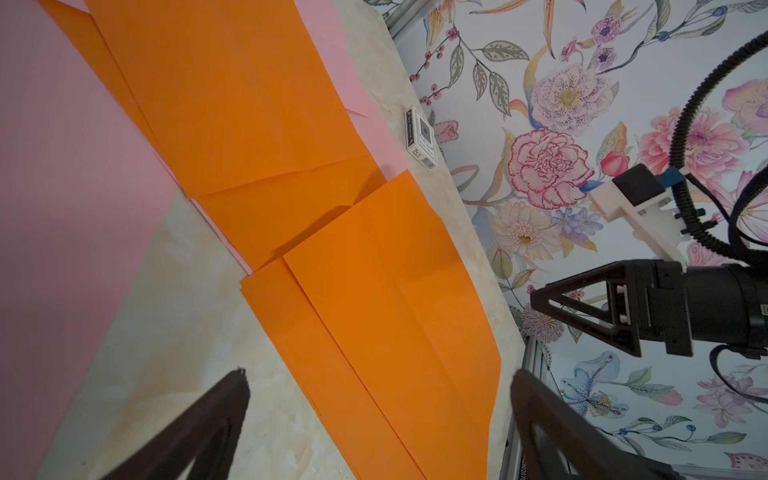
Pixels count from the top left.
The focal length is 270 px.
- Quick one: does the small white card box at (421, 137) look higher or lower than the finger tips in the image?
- The small white card box at (421, 137) is higher in the image.
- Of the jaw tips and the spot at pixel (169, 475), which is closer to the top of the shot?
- The jaw tips are nearer the top of the shot than the spot at pixel (169, 475).
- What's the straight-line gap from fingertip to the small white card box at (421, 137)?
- Around 40.8 cm to the small white card box at (421, 137).
